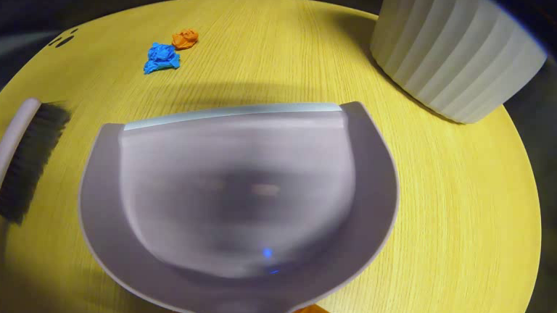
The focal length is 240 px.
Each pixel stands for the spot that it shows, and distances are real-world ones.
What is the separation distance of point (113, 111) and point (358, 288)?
0.891 ft

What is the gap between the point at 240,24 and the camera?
0.280 m

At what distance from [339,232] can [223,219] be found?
0.249 ft

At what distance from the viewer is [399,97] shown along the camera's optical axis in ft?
0.733

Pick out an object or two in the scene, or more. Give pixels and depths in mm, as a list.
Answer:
- dustpan (238, 195): 147 mm

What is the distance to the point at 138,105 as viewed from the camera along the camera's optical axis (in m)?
0.190

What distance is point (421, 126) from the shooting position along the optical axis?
204 mm

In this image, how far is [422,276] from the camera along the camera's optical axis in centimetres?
12.8

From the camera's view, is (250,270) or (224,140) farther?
(224,140)

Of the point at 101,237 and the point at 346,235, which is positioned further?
the point at 346,235

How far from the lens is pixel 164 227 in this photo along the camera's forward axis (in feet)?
0.432

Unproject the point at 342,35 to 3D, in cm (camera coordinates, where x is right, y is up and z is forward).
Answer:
(9.7, 20.1, 28.6)

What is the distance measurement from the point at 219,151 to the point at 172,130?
4.4 cm

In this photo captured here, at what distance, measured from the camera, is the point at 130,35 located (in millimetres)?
269

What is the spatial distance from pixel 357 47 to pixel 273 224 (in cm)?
27.9

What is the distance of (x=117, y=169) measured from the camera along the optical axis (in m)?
0.143

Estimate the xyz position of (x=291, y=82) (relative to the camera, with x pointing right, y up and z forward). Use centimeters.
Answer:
(1.4, 8.2, 21.5)

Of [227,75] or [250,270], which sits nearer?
[250,270]
